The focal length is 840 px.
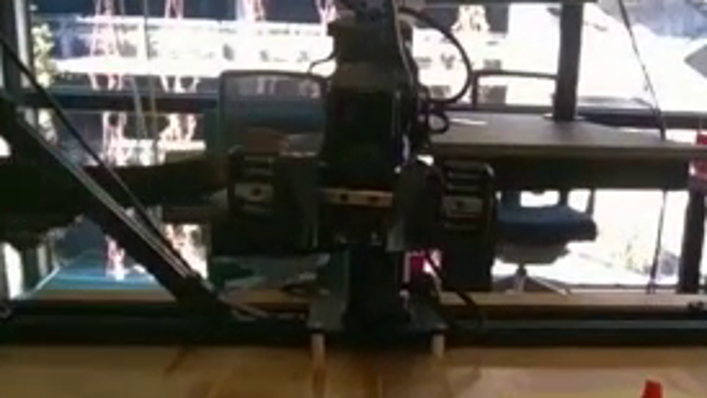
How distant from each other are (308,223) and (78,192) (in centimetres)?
27.2

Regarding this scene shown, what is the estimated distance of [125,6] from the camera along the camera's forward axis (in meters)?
3.70

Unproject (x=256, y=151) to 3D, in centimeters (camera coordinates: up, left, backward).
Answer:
(3.1, 6.3, -58.8)

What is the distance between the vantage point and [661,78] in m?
3.50

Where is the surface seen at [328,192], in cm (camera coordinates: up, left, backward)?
(0.3, 1.4, -57.9)

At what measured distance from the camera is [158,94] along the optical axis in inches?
146.71

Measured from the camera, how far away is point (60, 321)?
77.3 cm

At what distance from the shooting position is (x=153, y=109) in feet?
12.25

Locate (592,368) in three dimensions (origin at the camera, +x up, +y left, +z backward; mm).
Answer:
(-146, -208, -697)

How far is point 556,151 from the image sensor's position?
3.795ft

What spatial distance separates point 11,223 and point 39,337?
0.335 ft

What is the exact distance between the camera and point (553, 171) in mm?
1162

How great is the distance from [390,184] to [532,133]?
0.77m

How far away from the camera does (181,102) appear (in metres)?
3.72

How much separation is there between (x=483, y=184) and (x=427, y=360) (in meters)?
0.20

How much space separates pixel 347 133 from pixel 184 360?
0.859 ft

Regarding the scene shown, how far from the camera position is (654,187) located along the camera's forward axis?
3.884 ft
